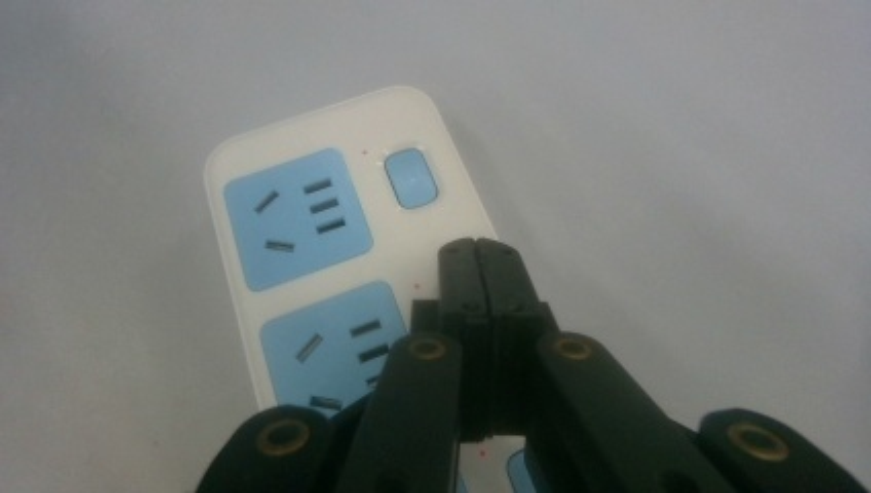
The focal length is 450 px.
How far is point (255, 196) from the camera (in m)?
0.12
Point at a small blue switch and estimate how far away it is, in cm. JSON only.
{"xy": [411, 177], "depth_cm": 12.6}
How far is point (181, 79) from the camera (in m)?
0.17
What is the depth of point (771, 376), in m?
0.14
